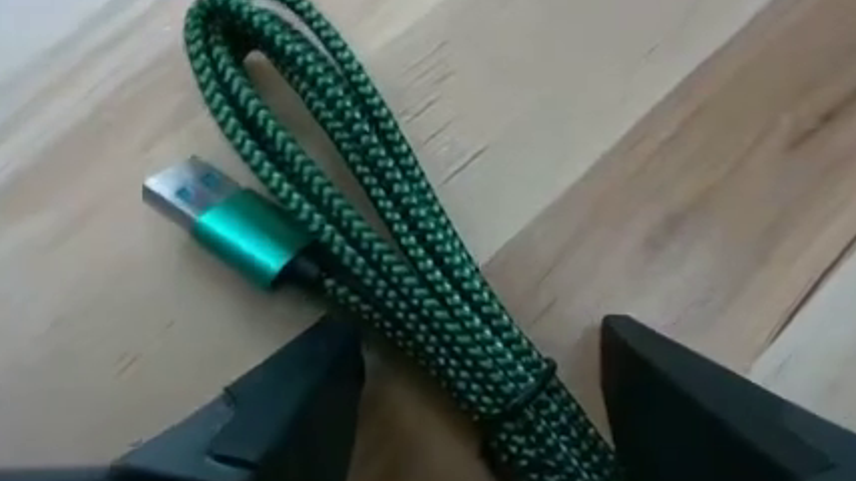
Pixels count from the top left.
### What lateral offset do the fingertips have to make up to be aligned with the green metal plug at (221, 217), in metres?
0.042 m to the left

